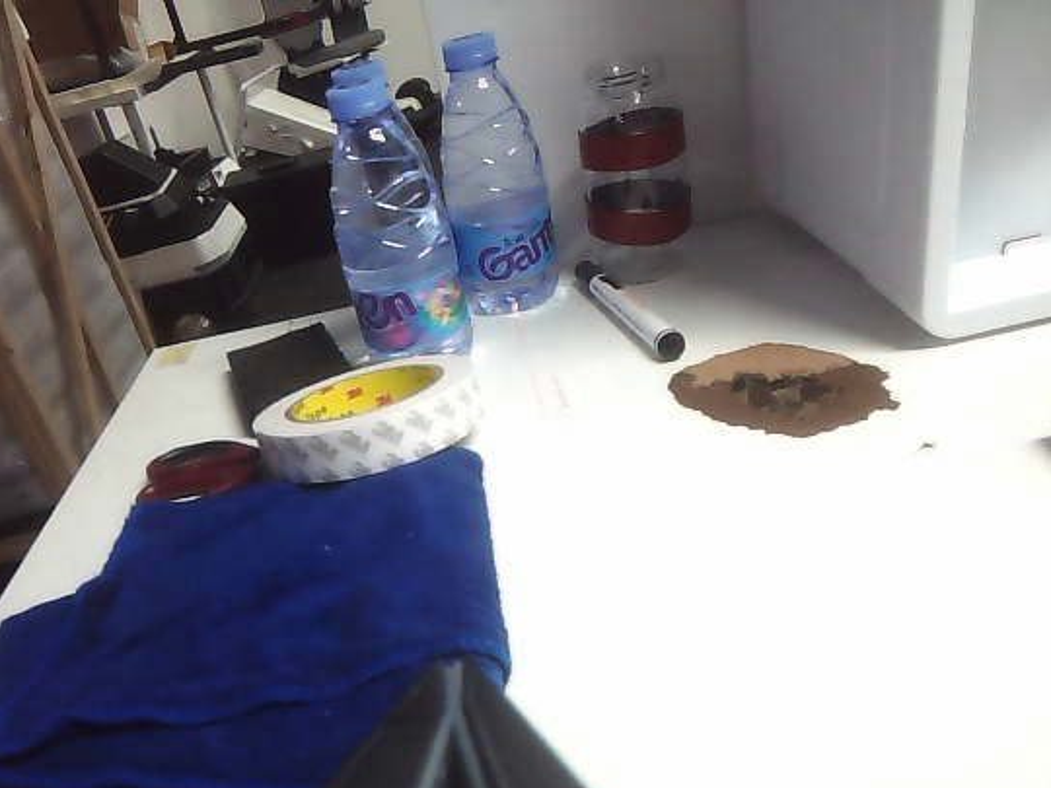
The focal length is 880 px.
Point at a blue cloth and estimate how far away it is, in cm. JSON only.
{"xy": [220, 701], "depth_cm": 29.7}
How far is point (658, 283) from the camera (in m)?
0.55
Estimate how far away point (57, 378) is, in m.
1.23
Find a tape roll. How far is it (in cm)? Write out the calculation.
Position in the image: (364, 413)
Endpoints: (264, 455), (478, 384)
Size in pixels = sqrt((478 - 264)**2 + (455 - 384)**2) = 225 px
Real size ~ 10.9 cm
Distance = focal length * real size / size in pixels = 880 * 10.9 / 225 = 42.6 cm
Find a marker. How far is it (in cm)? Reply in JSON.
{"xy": [627, 312], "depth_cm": 50.7}
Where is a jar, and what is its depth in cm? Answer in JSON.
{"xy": [631, 146], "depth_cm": 54.8}
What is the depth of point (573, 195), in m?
0.60
